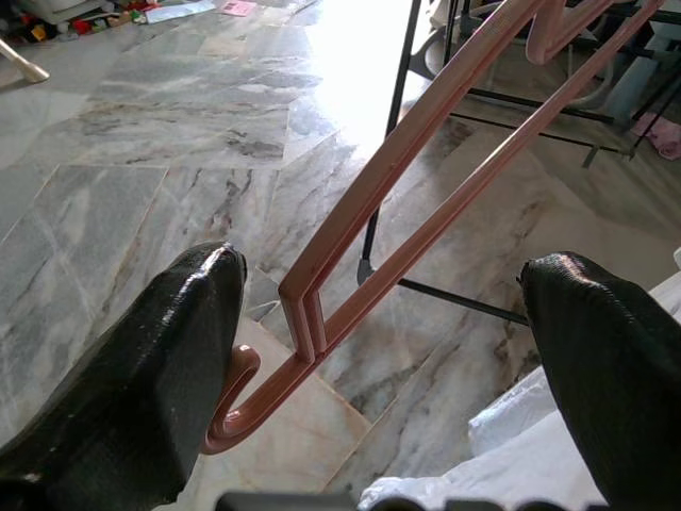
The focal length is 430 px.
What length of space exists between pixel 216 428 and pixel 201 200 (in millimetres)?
1058

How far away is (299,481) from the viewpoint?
71.2 cm

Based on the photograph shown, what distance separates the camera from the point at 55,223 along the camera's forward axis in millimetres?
1044

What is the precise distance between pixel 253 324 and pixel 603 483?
2.758 feet

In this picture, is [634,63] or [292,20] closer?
[634,63]

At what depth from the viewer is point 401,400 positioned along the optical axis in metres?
0.79

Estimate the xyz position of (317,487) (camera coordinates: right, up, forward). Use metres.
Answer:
(-0.035, -0.381, 0.707)

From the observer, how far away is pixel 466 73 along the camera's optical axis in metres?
0.10

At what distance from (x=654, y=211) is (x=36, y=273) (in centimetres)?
145.0

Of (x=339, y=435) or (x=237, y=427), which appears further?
(x=339, y=435)

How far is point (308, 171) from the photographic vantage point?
1149 millimetres

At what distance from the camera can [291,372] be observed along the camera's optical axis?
10.8cm

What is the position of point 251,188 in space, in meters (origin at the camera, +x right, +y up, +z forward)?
(-0.224, 0.161, 1.113)

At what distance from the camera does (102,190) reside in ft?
3.65

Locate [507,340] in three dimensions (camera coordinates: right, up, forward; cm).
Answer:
(33.3, -17.5, 86.6)

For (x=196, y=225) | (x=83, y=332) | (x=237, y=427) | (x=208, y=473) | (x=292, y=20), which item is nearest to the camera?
(x=237, y=427)

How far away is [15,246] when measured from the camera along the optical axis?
3.287 feet

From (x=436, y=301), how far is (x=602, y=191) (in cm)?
56.8

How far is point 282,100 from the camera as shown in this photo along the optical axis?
1343 mm

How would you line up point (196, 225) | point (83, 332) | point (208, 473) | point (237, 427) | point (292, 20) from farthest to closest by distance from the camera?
point (292, 20) → point (196, 225) → point (83, 332) → point (208, 473) → point (237, 427)

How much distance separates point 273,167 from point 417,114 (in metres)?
1.11

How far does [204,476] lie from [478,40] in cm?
78.7

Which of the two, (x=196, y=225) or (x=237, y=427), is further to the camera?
(x=196, y=225)
